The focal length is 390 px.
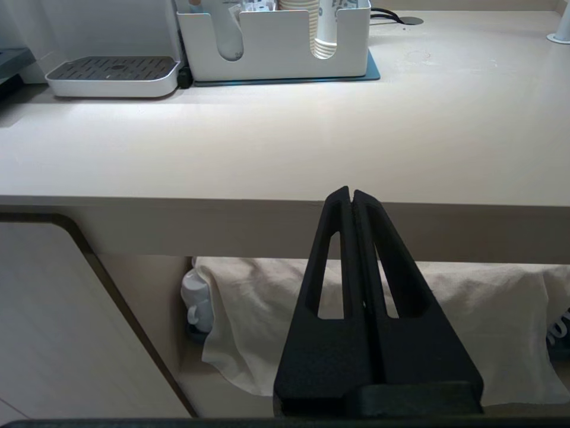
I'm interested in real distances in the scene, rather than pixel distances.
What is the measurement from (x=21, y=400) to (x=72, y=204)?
68.7cm

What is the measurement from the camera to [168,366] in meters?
0.740

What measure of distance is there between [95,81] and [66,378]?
0.561 m

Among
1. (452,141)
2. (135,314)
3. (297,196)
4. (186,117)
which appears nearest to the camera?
(297,196)

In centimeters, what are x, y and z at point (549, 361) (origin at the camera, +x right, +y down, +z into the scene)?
(50.5, 28.2, 68.9)

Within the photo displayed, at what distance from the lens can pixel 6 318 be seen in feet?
2.037

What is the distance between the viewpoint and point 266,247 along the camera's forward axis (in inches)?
17.91

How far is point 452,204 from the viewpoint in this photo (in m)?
0.381

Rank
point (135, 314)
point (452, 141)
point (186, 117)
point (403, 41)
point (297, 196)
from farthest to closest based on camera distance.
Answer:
point (403, 41), point (135, 314), point (186, 117), point (452, 141), point (297, 196)

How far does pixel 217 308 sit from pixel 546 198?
1.888 feet

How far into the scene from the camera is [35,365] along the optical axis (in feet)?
2.417

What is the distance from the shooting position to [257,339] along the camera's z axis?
0.766 metres

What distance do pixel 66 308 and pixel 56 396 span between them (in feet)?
1.295

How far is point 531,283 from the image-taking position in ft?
2.094

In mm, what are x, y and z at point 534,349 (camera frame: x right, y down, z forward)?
(456, 247, 664)

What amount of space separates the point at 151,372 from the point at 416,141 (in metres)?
0.604

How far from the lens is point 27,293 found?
0.563 m

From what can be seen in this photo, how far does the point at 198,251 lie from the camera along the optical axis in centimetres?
47.7

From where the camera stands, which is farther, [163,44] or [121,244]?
[163,44]

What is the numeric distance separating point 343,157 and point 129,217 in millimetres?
253

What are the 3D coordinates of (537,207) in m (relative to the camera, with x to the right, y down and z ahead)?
(0.257, -0.007, 0.372)

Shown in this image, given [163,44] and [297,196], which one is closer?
[297,196]
